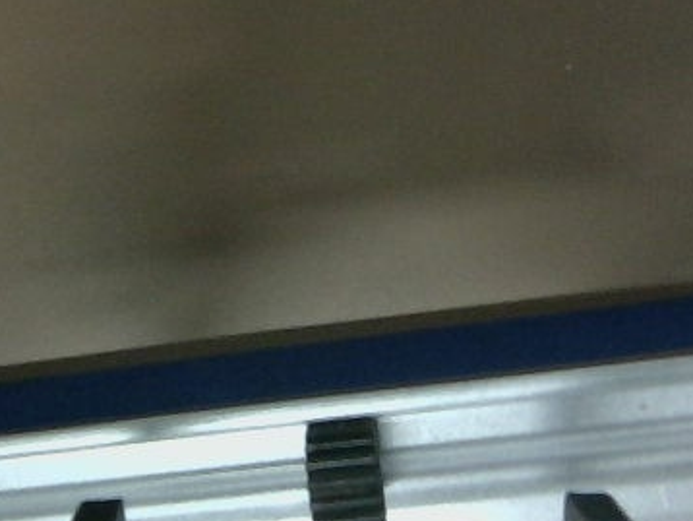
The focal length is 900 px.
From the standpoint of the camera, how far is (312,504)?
153 mm

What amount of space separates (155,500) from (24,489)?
1.02 inches

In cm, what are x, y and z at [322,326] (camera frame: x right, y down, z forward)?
(-0.5, 1.2, 17.0)

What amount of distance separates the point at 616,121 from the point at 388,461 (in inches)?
2.95

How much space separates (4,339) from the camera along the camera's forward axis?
17.2cm

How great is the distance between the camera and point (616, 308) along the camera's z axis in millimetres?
169

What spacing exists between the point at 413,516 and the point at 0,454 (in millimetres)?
79

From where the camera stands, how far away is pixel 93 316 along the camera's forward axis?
171mm

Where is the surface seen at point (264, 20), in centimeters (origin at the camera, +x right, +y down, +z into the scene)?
(-1.5, -4.3, 16.0)

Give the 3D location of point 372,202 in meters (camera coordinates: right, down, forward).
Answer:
(0.005, -0.011, 0.166)

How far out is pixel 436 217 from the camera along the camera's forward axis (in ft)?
0.545

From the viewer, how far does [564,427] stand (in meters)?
0.170

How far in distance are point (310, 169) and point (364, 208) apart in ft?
0.040

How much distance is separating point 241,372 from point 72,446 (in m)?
0.034

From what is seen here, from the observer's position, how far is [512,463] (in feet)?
0.566

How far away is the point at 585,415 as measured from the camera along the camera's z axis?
0.556 ft

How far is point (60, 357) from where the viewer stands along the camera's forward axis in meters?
0.173

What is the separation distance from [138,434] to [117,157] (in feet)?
0.168
